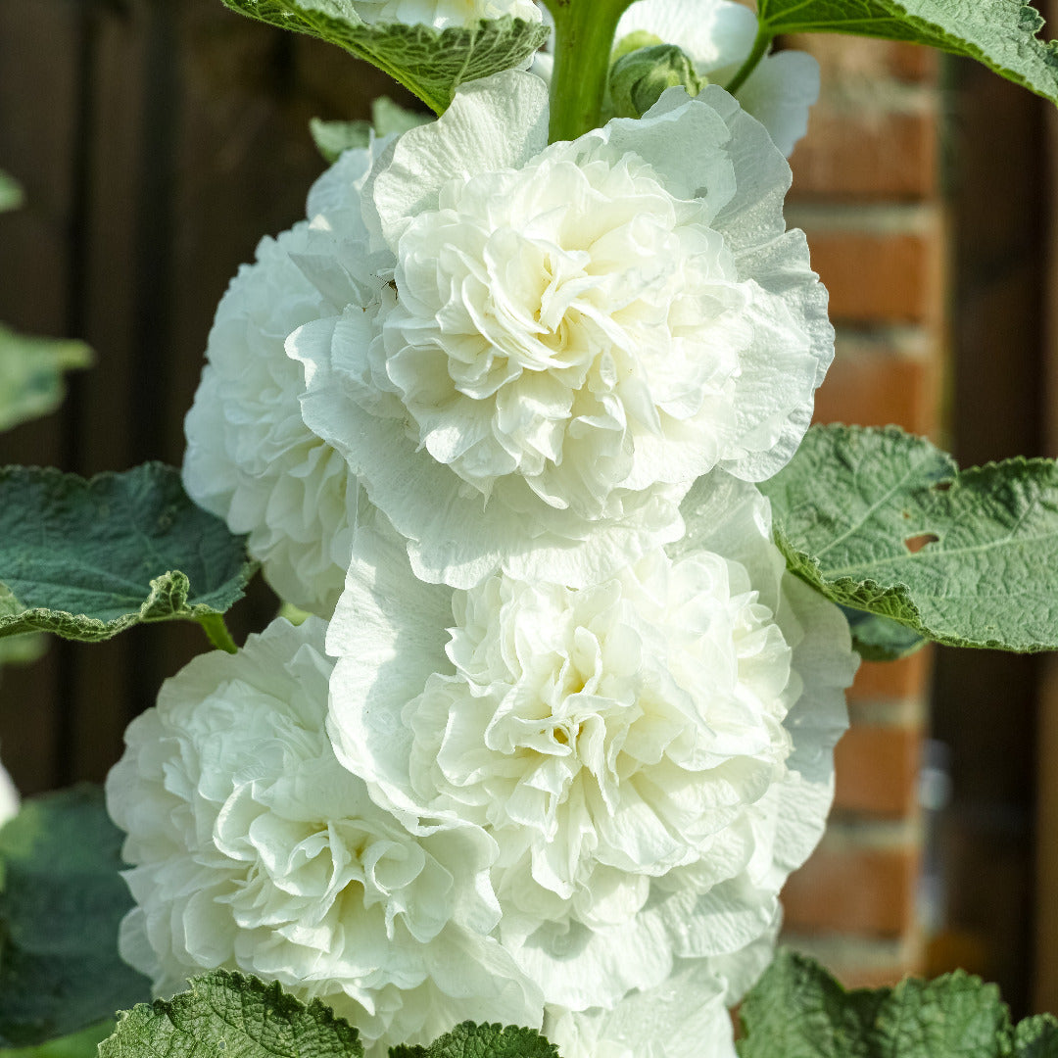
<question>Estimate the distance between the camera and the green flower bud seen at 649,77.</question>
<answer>14.4 in.</answer>
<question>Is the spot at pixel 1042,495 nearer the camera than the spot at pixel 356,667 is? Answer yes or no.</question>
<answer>No.</answer>
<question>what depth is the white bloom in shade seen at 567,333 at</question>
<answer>13.1 in.</answer>
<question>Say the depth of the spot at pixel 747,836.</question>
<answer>14.4 in.</answer>
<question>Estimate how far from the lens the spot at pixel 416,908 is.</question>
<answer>14.0 in.</answer>
